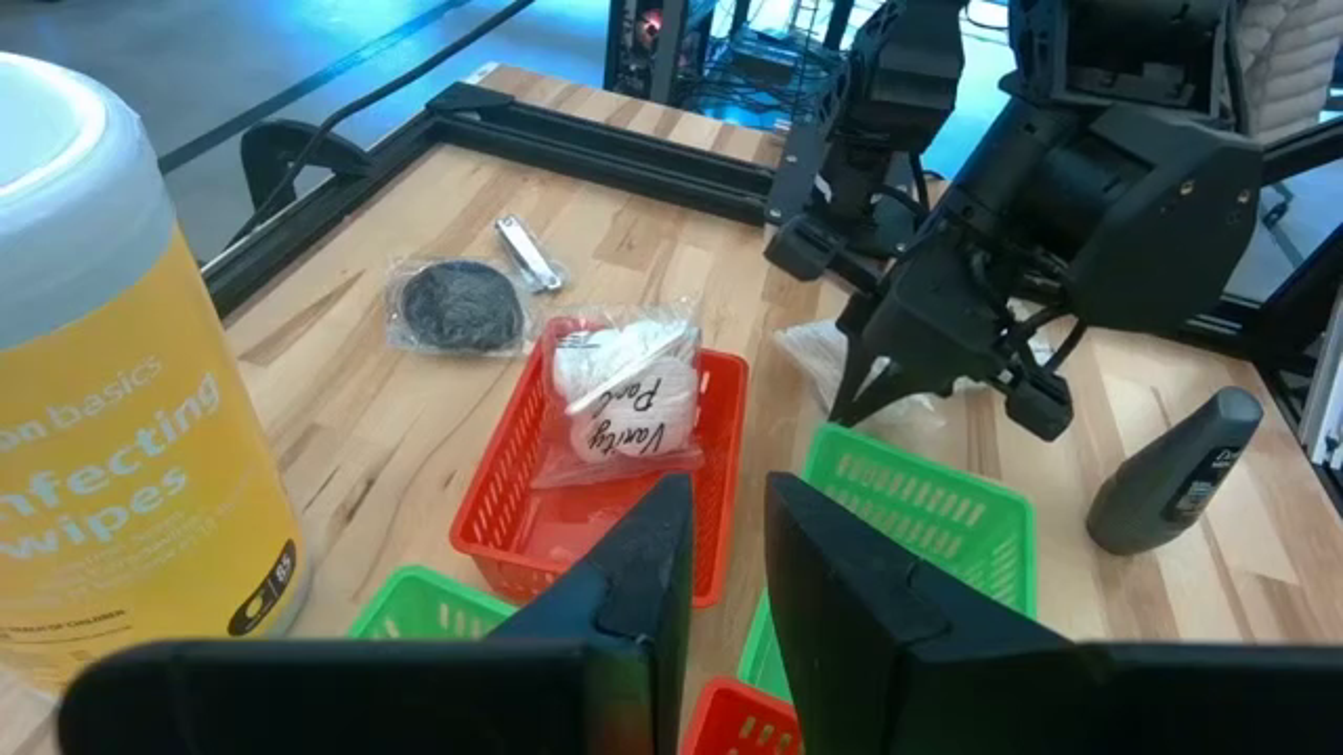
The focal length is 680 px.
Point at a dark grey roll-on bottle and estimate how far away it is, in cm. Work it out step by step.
Position in the image: (1155, 495)
Edges: (1096, 539), (1262, 415)
Apparent span = √((1262 - 1096)² + (539 - 415)²) = 207 px
Real span ≈ 10.7 cm
Distance = focal length · real span / apparent span = 680 · 10.7 / 207 = 35.1 cm
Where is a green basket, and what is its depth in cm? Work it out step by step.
Position in the image: (427, 607)
Edges: (370, 602), (504, 602)
Apparent span = 504 - 370 = 134 px
Real span ≈ 4.9 cm
Distance = focal length · real span / apparent span = 680 · 4.9 / 134 = 24.9 cm
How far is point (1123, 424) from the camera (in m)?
0.479
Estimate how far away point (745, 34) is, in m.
2.960
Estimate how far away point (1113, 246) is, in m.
0.248
